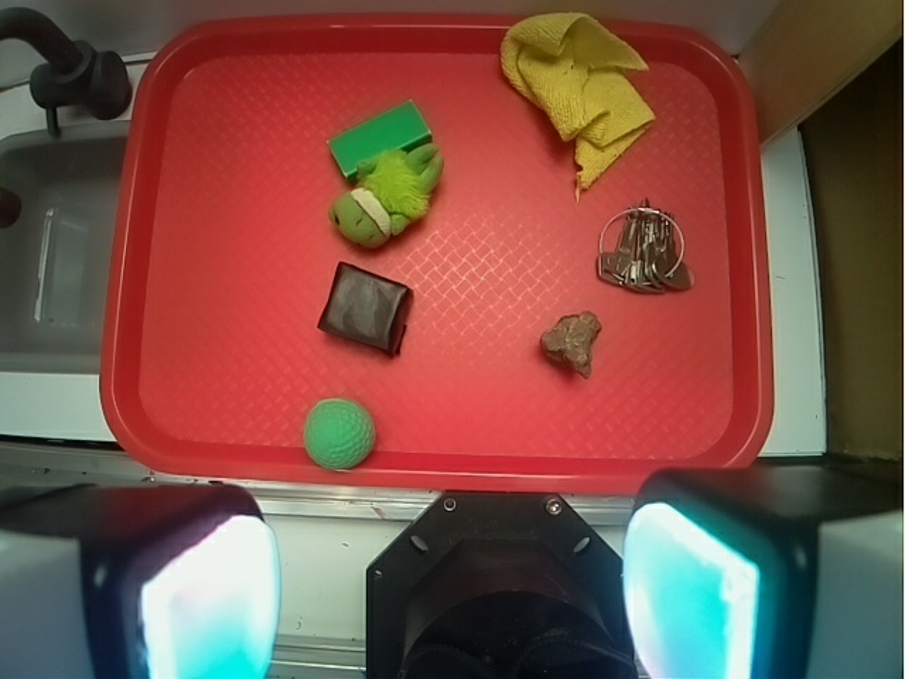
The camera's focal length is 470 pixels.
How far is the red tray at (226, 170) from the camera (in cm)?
30.0
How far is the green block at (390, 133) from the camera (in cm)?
29.4
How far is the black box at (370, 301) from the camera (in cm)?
27.9
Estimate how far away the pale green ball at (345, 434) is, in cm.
26.5
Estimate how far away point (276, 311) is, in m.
0.297
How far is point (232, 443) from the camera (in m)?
0.290
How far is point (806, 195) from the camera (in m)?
0.302
